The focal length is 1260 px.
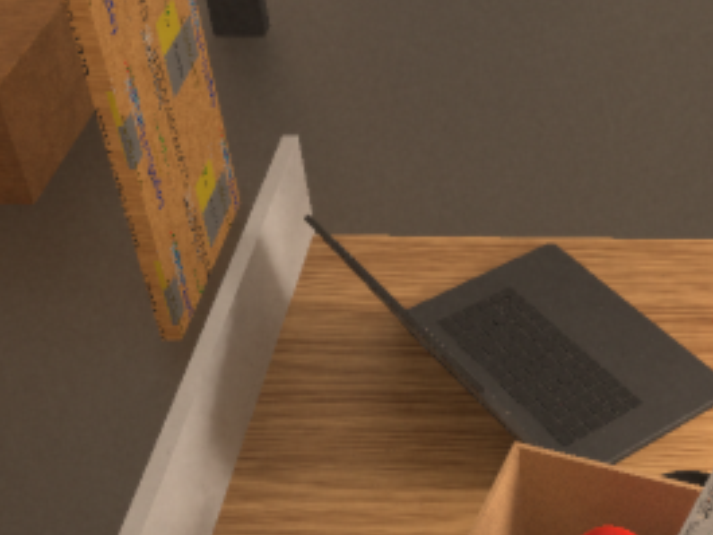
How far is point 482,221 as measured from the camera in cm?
277.6

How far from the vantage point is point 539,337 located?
1505 millimetres

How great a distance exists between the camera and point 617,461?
1.345 metres

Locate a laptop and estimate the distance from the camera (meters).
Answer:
[558,356], 1.475 meters

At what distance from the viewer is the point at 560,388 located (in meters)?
1.434

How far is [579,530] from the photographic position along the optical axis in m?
1.191

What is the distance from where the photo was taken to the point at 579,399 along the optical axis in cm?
141.5

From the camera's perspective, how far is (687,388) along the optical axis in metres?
1.407
